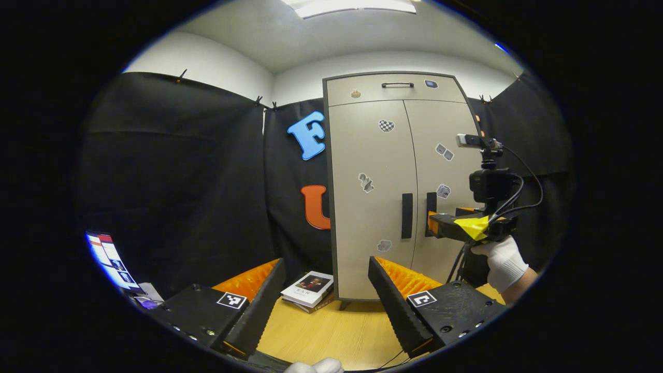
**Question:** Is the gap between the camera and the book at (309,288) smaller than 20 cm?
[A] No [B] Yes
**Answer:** A

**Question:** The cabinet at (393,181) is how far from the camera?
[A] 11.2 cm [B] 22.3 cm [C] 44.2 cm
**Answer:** C

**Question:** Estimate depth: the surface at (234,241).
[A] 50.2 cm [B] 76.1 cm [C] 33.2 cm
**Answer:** B

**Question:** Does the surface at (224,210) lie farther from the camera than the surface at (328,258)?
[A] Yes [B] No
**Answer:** B

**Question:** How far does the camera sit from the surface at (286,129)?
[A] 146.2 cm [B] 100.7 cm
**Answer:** B

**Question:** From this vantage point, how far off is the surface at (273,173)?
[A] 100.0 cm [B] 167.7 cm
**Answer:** A

